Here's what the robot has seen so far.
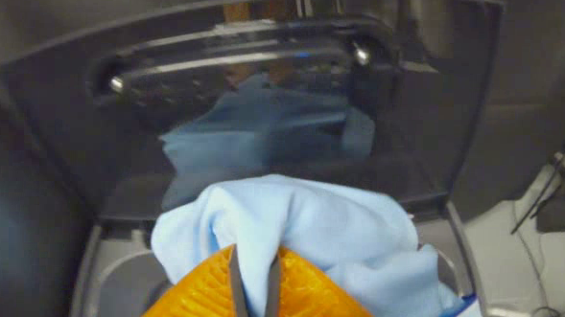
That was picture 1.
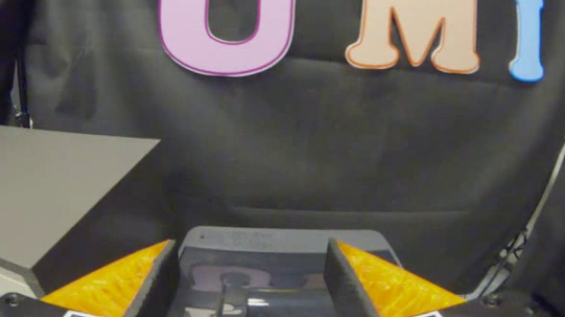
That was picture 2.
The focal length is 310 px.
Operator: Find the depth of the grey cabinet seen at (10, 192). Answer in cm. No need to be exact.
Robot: Maybe 22 cm.
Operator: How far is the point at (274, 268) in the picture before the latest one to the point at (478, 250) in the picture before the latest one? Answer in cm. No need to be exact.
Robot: I'd say 110 cm.
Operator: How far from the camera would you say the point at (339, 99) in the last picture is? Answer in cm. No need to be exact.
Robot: Close to 60 cm.
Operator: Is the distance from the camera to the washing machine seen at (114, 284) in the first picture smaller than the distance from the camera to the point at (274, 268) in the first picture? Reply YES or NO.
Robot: NO
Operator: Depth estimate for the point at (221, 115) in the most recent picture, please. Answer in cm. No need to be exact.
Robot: Maybe 62 cm.
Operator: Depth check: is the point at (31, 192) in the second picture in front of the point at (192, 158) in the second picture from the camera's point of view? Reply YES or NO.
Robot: YES
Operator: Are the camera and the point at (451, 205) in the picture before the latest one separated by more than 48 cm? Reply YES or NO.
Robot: NO
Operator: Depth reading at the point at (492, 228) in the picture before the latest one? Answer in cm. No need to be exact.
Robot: About 94 cm from the camera.
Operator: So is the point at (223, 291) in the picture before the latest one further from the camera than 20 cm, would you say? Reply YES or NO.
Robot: NO
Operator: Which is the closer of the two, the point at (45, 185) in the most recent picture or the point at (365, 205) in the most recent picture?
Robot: The point at (45, 185) in the most recent picture is closest.
